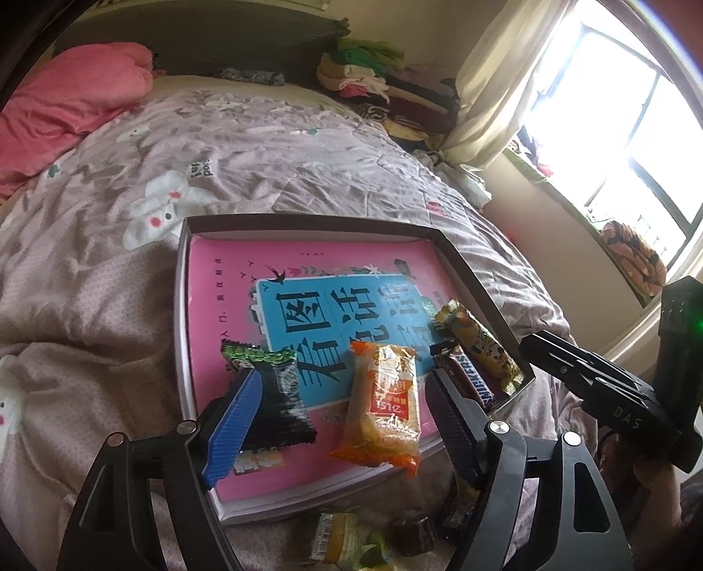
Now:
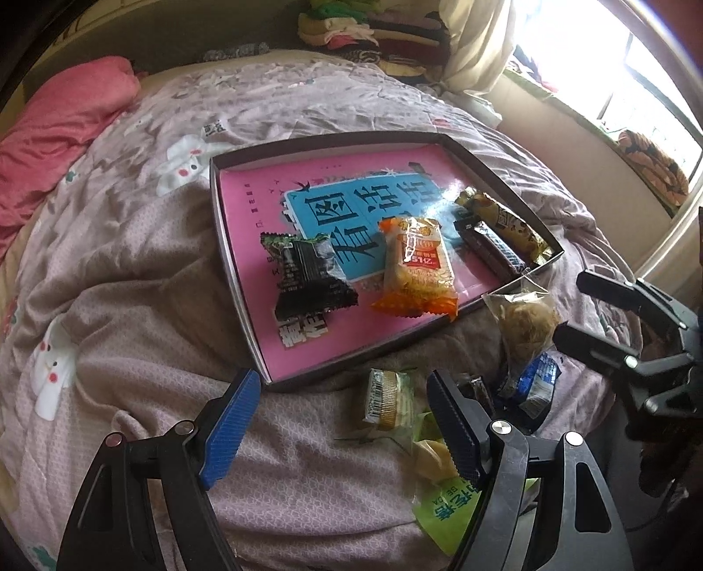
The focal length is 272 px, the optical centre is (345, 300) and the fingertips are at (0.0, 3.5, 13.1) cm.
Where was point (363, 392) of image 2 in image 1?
[311, 532]
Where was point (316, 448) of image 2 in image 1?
out of view
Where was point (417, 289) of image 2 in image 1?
[380, 447]
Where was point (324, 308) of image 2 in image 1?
[280, 443]
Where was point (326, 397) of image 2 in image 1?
[274, 529]
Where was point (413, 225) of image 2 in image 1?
[388, 354]
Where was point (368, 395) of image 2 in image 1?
[316, 537]
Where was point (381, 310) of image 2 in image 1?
[339, 457]
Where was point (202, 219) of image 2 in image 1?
[163, 295]
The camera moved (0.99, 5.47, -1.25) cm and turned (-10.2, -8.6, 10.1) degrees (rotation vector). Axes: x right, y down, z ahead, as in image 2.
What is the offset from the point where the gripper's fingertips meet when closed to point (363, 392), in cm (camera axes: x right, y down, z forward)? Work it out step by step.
Match in image 1: (311, 532)
Lens distortion: too large to triangulate
Depth ≈ 14.0 cm
Right of the camera ≈ 0.9 cm
Down from the camera ≈ 4.9 cm
Offset = (right, down, depth) − fingertips = (0.9, 4.9, 14.0) − (0.0, 3.5, 13.1) = (0.9, 1.4, 0.9) cm
Between the fingers? maybe
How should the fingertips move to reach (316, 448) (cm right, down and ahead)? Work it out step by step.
Match in image 1: out of view, so can't triangulate
Depth ≈ 12.3 cm
Right of the camera ≈ -1.5 cm
Down from the camera ≈ 7.5 cm
Offset = (right, down, depth) − fingertips = (-1.5, 7.5, 12.3) − (0.0, 3.5, 13.1) = (-1.5, 4.0, -0.8) cm
Between the fingers? no
